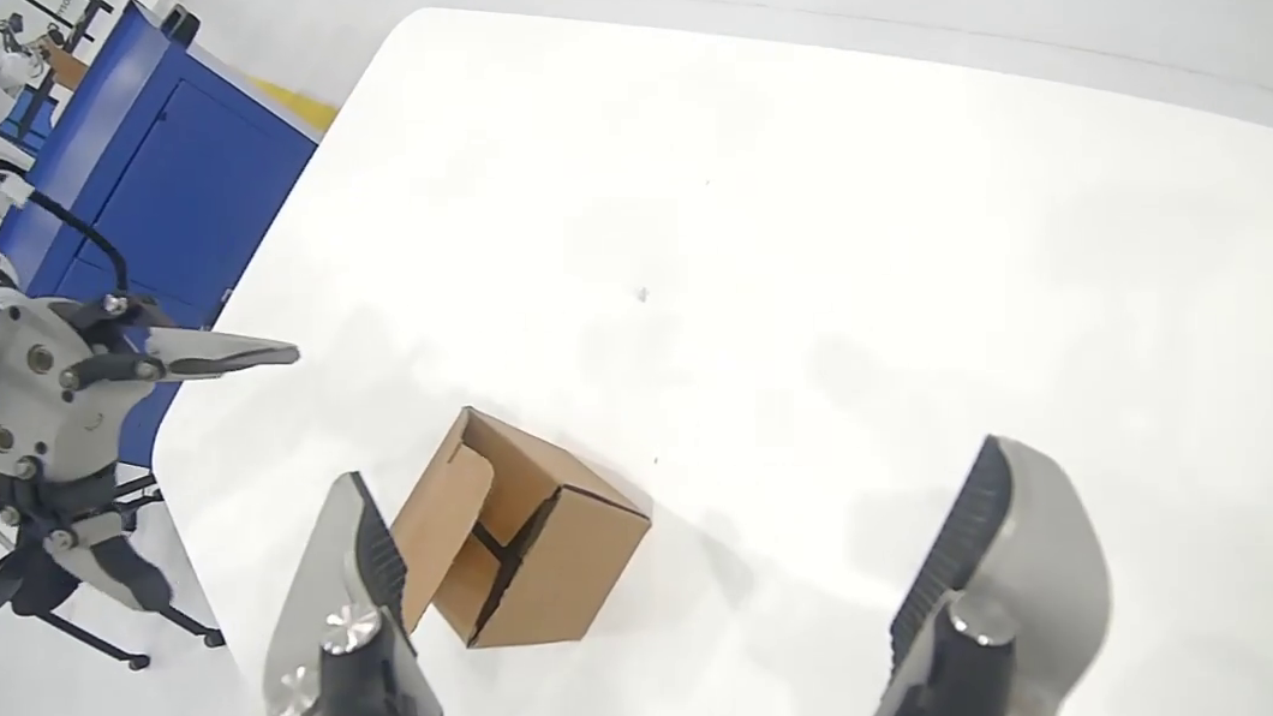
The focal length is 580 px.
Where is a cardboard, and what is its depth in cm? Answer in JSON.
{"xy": [511, 533], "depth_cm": 25.8}
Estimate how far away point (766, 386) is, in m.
0.299
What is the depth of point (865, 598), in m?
0.251
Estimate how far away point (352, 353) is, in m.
0.486
